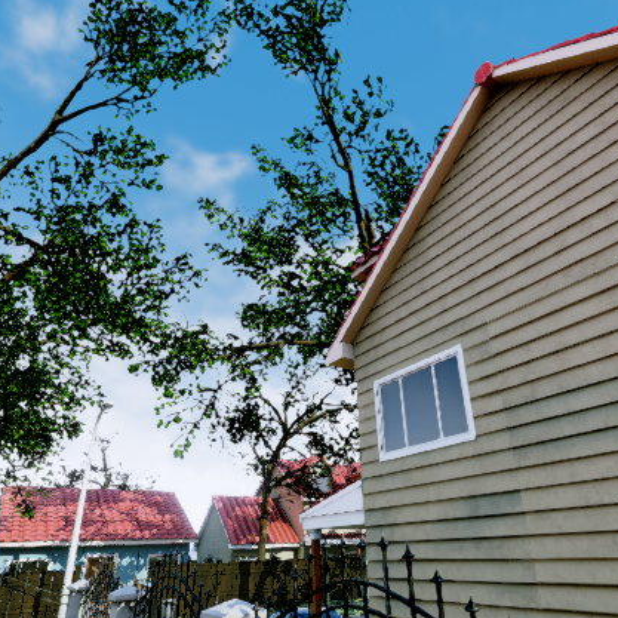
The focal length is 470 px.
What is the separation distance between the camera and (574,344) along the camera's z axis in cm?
545

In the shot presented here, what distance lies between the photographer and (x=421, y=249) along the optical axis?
8.17 meters

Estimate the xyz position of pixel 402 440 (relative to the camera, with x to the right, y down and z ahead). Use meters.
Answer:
(1.52, 2.15, 7.52)

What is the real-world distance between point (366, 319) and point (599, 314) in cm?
432

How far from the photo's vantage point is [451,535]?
245 inches

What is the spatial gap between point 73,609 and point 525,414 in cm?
862

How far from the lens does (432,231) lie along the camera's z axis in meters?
8.06

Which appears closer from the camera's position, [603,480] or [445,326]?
[603,480]

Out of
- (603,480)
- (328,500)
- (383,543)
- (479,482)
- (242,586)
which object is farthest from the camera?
(242,586)

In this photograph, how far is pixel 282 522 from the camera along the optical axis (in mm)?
34309

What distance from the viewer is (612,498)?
469cm

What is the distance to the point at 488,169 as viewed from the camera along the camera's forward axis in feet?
24.0

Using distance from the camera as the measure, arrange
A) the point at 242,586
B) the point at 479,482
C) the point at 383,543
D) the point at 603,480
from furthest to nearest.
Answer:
1. the point at 242,586
2. the point at 479,482
3. the point at 603,480
4. the point at 383,543

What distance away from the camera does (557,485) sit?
5.21m

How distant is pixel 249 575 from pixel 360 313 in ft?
75.6

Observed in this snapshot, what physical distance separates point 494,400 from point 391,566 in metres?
3.04

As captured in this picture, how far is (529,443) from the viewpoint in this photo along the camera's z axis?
562 cm

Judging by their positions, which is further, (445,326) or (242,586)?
(242,586)

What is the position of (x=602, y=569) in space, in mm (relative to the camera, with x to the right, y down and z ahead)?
(2997, 2666, 4613)

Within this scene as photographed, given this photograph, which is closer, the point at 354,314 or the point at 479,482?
the point at 479,482

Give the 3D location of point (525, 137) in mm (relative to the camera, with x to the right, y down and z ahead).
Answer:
(3158, -2479, 6862)

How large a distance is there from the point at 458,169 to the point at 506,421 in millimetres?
4216

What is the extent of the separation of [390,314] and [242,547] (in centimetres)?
2780
